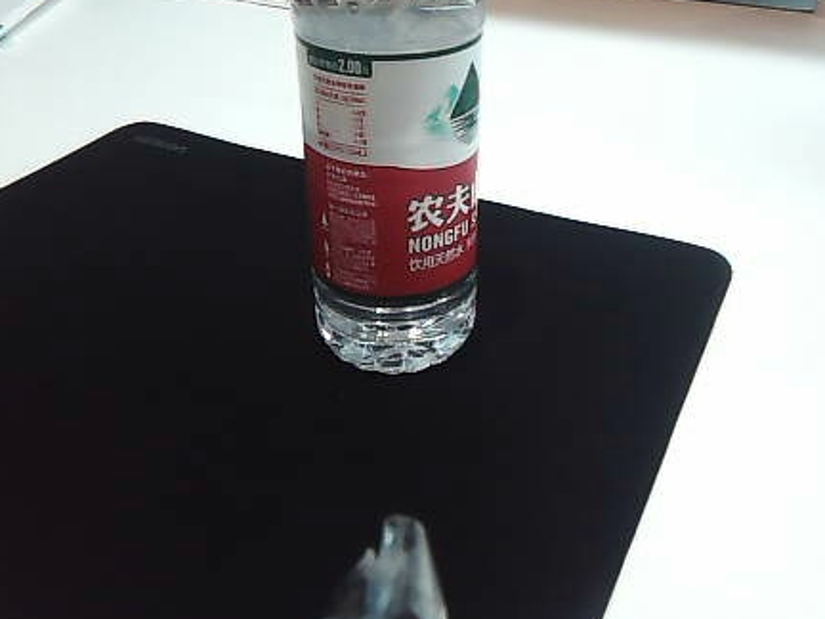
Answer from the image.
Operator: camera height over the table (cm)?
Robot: The lens's height over the table is 22.2 cm.
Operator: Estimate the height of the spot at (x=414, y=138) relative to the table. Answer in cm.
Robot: The spot at (x=414, y=138) is 10.0 cm above the table.
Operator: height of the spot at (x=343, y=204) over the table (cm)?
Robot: The spot at (x=343, y=204) is 7.5 cm above the table.
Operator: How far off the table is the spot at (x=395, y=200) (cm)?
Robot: Measured up from the table, the spot at (x=395, y=200) is at 7.9 cm.
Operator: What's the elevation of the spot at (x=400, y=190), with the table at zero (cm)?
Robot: Measured up from the table, the spot at (x=400, y=190) is at 8.2 cm.
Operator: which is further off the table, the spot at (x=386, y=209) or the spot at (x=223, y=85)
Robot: The one that's higher is the spot at (x=386, y=209).
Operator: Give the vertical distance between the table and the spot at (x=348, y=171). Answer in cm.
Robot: Relative to the table, the height of the spot at (x=348, y=171) is 8.8 cm.
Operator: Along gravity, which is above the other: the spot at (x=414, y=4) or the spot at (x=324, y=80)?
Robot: The one that's higher is the spot at (x=414, y=4).
